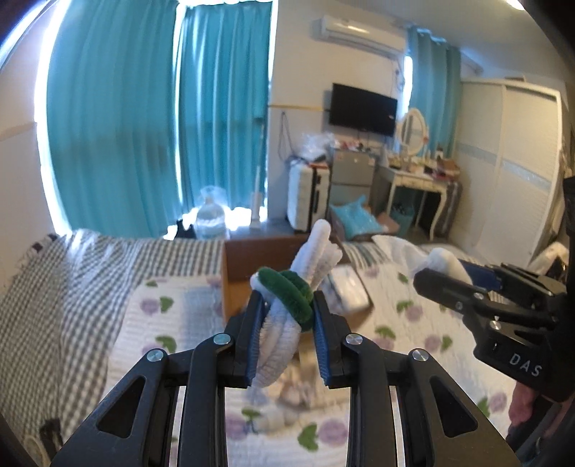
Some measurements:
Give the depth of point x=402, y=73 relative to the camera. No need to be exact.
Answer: 5 feet
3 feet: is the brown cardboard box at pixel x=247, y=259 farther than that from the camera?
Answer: no
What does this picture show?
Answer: A black gripper holds a white and green item above a bed with an open brown box on it, in a room with turquoise curtains.
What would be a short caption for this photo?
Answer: Gripper at work in a bedroom
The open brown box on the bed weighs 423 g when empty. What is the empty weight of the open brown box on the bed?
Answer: 423 g
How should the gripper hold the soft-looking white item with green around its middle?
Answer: Grip it gently around the middle and avoid squeezing harder than needed.
